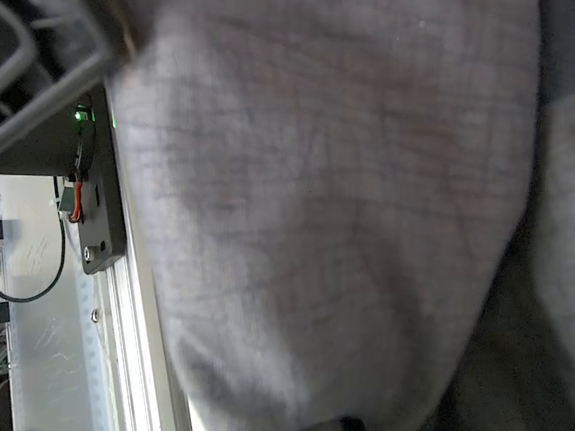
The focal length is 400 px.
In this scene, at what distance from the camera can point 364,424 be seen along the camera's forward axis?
0.086 m

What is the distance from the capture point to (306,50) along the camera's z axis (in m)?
0.064

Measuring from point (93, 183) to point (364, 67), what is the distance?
27.5 cm

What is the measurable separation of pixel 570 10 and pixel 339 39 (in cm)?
4.6

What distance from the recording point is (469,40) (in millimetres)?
68

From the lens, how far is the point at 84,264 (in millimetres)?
324

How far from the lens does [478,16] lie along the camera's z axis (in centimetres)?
6.8

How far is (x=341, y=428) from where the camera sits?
0.082 meters

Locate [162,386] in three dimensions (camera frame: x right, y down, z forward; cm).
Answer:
(-7.6, 9.9, 25.5)

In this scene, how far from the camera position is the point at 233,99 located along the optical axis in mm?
64

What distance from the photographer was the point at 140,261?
27.1 centimetres

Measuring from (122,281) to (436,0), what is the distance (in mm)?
275

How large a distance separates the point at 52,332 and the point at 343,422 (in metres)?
0.451

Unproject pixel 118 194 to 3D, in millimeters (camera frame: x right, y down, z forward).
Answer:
(-115, -14, 285)

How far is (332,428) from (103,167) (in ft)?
0.839

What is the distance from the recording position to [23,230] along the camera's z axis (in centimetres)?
54.8

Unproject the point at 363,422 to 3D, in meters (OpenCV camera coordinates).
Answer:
(0.017, 0.042, 0.086)

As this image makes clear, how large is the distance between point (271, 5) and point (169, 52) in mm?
17
